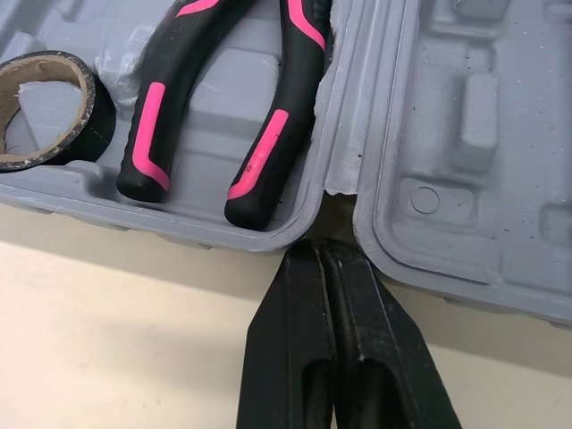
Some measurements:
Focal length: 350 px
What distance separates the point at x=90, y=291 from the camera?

about 10.1 cm

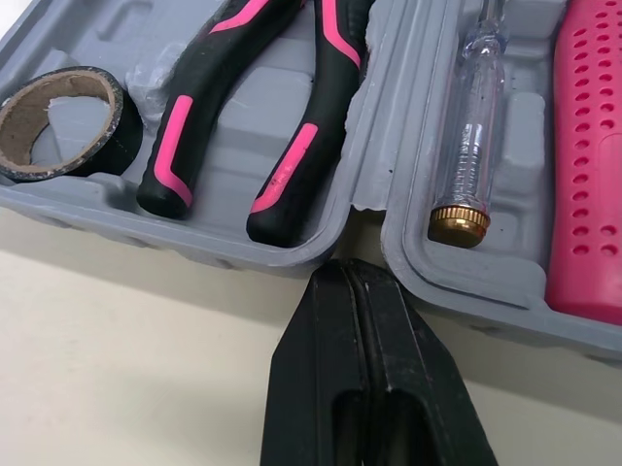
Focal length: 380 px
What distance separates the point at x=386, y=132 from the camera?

about 9.6 cm

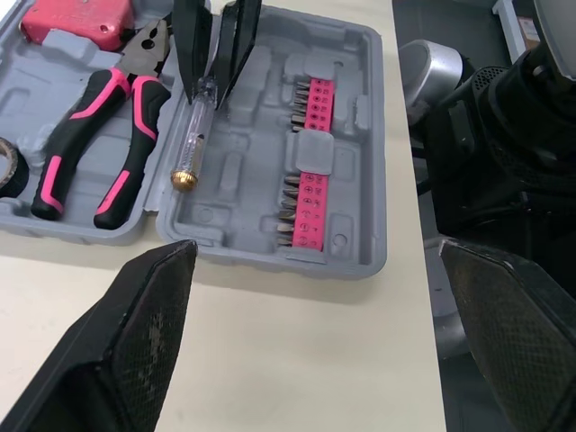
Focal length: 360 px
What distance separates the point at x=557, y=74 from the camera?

about 20.6 cm

